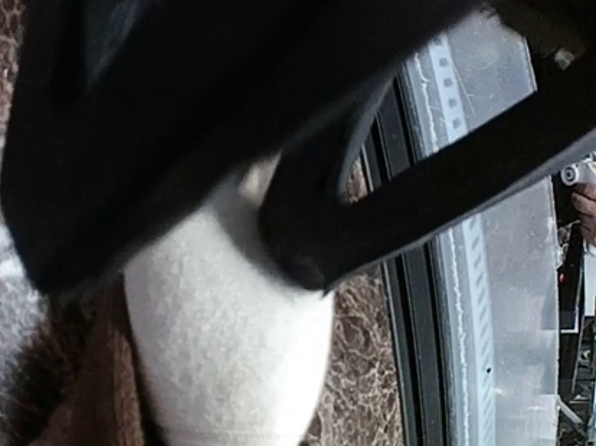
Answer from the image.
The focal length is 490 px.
1. What is the distance between the camera and the point at (517, 176)?
a) 110 millimeters b) 65 millimeters
b) 65 millimeters
2. What is the distance between the camera and the point at (459, 232)?
a) 241 millimeters b) 118 millimeters
a) 241 millimeters
3. What is the distance between the camera and the point at (346, 85)? Answer in millimetres.
27 millimeters
